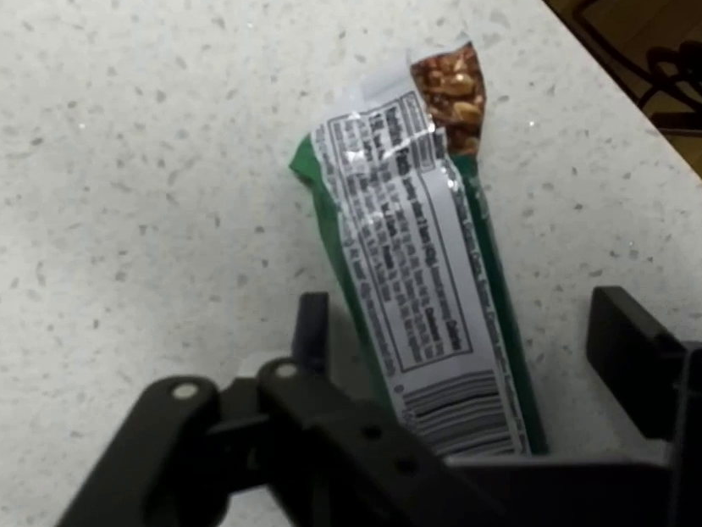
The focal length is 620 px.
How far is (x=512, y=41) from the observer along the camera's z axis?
160 millimetres

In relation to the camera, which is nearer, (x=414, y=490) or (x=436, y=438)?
(x=414, y=490)

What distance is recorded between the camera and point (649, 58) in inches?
16.59

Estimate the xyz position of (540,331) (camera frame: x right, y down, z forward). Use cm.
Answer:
(5.6, 2.0, 18.4)

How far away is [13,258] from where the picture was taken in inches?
6.73

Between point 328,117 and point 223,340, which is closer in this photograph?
point 328,117

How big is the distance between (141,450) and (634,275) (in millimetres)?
145

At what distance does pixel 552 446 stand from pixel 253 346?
0.10 meters

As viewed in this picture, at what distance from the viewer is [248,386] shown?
123 millimetres

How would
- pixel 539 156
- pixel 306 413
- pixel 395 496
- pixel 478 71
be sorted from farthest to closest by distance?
1. pixel 539 156
2. pixel 478 71
3. pixel 306 413
4. pixel 395 496

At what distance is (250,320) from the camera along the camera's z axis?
18.0 cm

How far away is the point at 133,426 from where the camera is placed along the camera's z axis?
103 mm

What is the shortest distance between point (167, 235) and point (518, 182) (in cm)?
9.8

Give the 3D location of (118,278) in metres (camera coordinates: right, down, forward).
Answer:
(-0.066, 0.004, 0.174)

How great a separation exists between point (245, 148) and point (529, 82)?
7.7 cm

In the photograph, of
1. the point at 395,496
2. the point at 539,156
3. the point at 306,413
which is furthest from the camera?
the point at 539,156

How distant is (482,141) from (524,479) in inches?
3.95

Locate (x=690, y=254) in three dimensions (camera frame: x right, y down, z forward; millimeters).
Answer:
(98, -3, 179)

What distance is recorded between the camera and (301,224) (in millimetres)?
172

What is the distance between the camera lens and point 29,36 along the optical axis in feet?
0.51

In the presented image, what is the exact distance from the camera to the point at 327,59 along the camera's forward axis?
15.9 centimetres

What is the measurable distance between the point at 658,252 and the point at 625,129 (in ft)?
0.12

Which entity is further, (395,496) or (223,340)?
(223,340)
